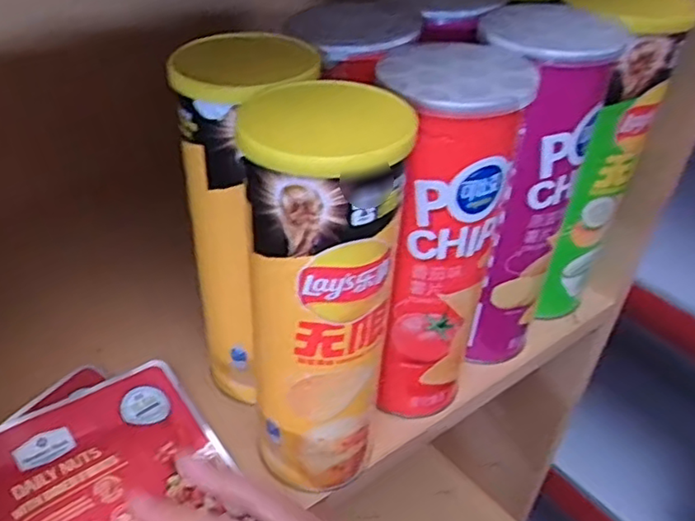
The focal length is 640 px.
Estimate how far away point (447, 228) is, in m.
0.322
